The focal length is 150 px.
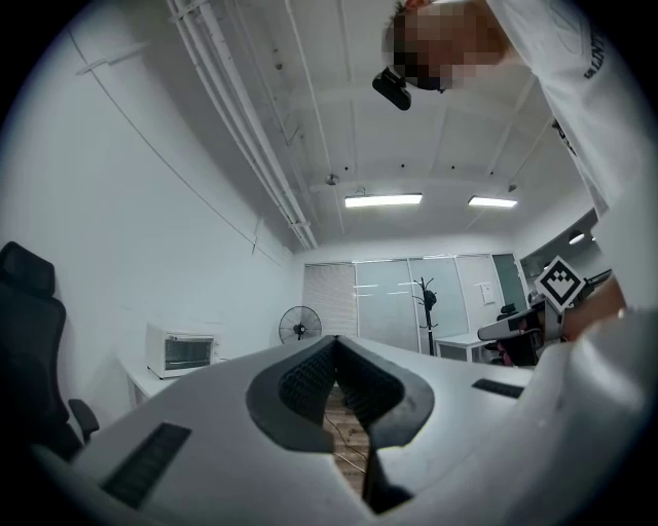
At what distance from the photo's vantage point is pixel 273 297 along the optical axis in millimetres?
2472

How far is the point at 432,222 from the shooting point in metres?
3.304

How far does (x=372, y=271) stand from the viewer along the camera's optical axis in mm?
3066

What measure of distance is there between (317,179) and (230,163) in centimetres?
165.9

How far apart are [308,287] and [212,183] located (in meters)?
2.399

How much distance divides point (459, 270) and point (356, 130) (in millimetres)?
3354

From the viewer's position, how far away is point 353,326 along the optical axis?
8.918 ft

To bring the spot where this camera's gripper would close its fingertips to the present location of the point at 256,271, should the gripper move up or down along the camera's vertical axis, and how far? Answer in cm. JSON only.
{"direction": "down", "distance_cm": 9.2}

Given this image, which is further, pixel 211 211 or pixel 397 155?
pixel 397 155

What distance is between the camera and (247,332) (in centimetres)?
172.1

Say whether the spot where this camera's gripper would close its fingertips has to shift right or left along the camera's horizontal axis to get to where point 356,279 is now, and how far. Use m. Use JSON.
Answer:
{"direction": "right", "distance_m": 0.465}

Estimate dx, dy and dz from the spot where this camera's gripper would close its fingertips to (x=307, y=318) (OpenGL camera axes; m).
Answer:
(-0.439, -0.963, -2.513)

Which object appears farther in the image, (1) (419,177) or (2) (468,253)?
(2) (468,253)

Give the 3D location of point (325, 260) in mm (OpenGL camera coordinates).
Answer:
(-149, 22, -3287)

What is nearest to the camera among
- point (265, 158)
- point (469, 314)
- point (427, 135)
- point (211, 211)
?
point (211, 211)

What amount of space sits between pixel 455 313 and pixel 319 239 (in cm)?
328.6

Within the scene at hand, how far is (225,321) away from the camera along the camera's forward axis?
1410 mm

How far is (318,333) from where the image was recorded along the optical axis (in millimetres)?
2570

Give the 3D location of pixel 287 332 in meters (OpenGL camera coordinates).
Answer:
(-0.732, -1.156, -2.346)

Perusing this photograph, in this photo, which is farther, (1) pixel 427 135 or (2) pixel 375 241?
(2) pixel 375 241

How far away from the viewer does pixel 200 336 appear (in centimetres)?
71.0

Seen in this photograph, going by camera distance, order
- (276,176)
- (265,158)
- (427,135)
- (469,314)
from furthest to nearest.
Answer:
(469,314) → (427,135) → (276,176) → (265,158)

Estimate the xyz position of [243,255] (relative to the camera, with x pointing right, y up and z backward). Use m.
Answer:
(-1.128, 0.078, -1.807)

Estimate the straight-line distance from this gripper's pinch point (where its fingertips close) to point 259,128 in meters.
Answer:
1.826

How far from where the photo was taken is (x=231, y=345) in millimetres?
1429

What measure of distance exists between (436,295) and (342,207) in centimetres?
269.2

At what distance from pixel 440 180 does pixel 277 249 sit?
3.370 meters
